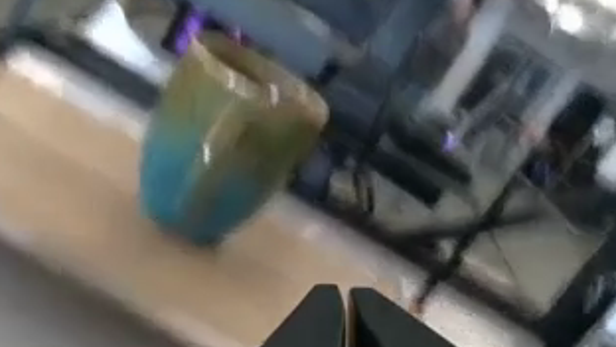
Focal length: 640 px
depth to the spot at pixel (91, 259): 0.34 m
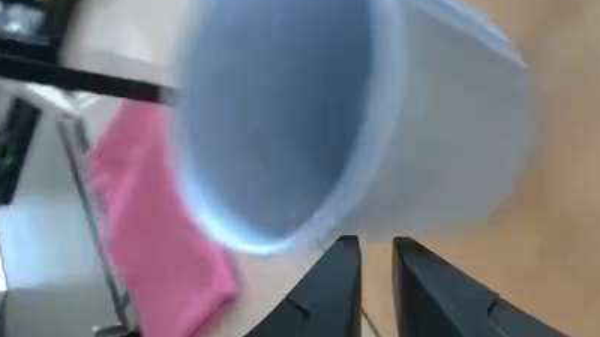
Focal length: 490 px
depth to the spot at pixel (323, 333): 0.06 m
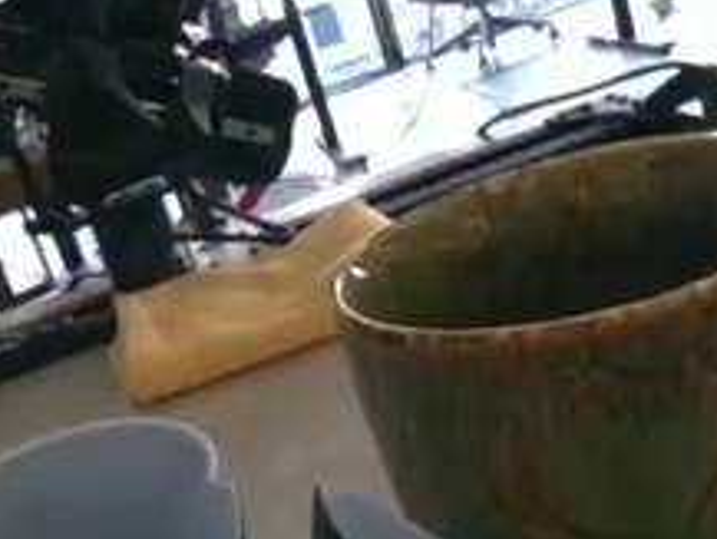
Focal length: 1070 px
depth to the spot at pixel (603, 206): 0.27 m
